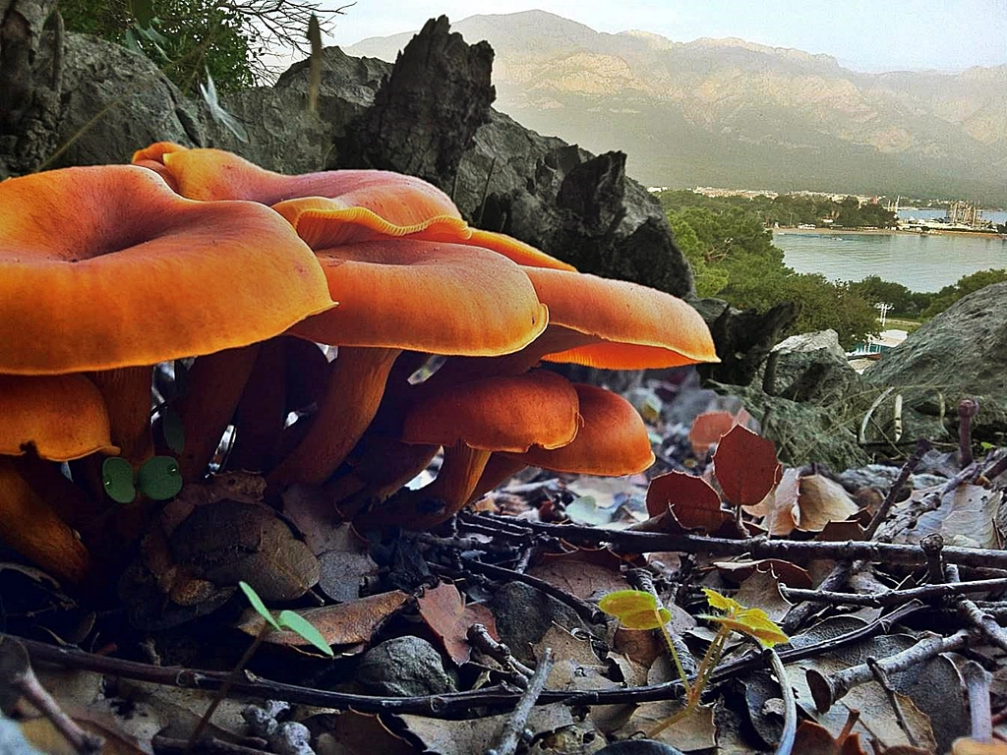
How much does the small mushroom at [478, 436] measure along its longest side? 6.1 centimeters
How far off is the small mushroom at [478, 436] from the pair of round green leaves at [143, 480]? 7.5 centimeters
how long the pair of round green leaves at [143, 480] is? 1.7 centimeters
